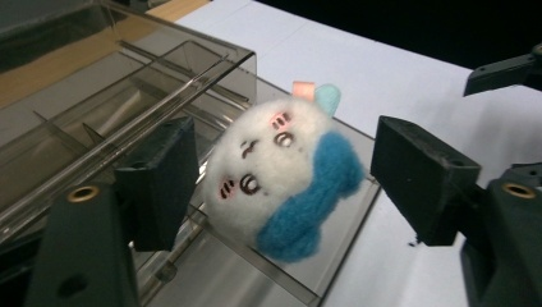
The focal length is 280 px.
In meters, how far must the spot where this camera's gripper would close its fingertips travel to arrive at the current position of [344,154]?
0.03

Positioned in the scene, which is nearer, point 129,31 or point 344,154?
point 344,154

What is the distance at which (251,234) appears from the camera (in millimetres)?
107

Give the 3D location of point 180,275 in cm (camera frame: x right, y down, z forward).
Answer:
(-5.8, 7.8, 17.7)

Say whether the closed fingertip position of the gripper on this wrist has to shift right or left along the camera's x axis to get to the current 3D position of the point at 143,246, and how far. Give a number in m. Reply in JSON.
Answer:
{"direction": "left", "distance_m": 0.039}

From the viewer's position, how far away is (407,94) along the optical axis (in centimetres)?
30.2

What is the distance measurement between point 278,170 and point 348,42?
319 mm

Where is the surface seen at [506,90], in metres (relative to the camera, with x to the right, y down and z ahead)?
(0.267, -0.072, 0.312)

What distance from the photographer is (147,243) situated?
0.07 meters

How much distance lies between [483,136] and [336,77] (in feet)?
0.51

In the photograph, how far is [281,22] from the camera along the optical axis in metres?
0.39

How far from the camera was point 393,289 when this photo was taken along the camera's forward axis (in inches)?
6.95

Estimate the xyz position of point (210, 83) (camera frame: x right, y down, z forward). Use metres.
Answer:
(-0.030, -0.034, 0.135)

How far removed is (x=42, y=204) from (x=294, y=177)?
0.09 metres

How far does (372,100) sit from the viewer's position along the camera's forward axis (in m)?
0.29

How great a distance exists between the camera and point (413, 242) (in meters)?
0.20

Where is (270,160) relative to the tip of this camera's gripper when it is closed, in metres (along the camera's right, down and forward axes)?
(-0.005, 0.007, -0.003)

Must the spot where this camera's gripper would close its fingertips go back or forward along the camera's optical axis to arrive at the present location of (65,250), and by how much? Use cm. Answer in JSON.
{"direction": "back", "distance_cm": 5.6}

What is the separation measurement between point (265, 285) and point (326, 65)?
25.3cm

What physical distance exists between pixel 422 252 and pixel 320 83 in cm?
19.4

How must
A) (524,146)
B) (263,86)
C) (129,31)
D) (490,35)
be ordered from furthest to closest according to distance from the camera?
(490,35)
(524,146)
(129,31)
(263,86)

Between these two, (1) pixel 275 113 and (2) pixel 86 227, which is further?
(1) pixel 275 113

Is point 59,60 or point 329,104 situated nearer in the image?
point 329,104

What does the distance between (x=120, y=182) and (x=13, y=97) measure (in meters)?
0.18

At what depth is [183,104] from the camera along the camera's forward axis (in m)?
0.13

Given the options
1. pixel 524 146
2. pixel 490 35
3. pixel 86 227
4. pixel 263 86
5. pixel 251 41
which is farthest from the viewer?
pixel 490 35

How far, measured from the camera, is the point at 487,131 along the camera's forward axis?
0.883 feet
